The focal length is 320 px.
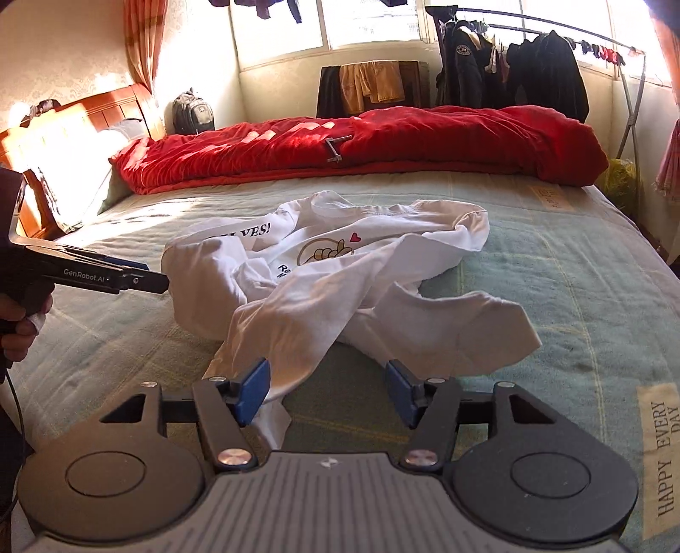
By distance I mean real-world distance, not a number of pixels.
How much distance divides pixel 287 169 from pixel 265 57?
6.835ft

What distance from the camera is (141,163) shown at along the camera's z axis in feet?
3.50

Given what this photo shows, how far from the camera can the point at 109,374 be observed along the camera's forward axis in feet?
0.99

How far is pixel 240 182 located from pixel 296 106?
5.972 ft

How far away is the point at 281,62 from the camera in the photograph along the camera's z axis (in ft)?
6.82

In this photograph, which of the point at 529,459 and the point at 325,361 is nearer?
the point at 529,459

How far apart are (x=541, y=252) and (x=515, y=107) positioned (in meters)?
0.81

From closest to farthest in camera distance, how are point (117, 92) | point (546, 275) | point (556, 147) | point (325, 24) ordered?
point (546, 275) → point (556, 147) → point (117, 92) → point (325, 24)

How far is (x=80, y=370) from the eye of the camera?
0.31m

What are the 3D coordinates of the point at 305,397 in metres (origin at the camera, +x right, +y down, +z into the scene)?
(-0.021, 0.089, 0.261)

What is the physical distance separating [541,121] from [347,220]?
68.3 centimetres

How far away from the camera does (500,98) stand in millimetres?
1420

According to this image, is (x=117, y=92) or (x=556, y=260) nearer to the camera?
(x=556, y=260)

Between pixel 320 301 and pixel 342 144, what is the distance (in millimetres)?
737

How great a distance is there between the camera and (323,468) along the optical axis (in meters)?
0.05

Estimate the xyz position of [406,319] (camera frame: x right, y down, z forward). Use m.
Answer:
(0.059, 0.021, 0.239)

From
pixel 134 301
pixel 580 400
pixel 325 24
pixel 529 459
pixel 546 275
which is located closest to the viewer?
pixel 529 459

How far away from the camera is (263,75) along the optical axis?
2.19 metres

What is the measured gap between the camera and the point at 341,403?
252 millimetres

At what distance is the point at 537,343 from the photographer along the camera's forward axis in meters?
0.20

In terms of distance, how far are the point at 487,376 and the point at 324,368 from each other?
0.15 meters

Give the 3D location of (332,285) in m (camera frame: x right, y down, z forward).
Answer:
(0.002, -0.005, 0.203)
